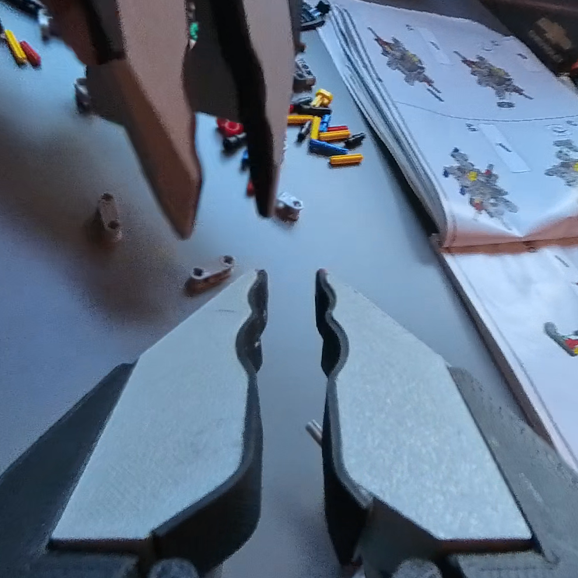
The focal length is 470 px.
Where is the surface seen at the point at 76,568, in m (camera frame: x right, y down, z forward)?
(-0.027, 0.036, 0.058)

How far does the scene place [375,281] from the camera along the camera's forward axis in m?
0.247

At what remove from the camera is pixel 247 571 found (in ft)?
0.506

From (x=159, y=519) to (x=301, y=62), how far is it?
32.4 centimetres

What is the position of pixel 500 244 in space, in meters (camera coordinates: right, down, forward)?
(0.131, -0.025, 0.289)

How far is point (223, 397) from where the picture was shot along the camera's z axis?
3.40 inches

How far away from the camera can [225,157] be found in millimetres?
266

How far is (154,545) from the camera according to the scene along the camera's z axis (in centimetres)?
6.1

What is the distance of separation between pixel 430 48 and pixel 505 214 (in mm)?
193

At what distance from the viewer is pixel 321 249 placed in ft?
0.817

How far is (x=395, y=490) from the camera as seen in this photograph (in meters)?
0.068

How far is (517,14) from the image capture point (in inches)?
19.00

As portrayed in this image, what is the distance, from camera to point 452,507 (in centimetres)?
6.6

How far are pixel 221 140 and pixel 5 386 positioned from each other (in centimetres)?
17.0

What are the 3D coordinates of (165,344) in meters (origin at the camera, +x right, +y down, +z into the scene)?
(-0.026, 0.013, 0.101)
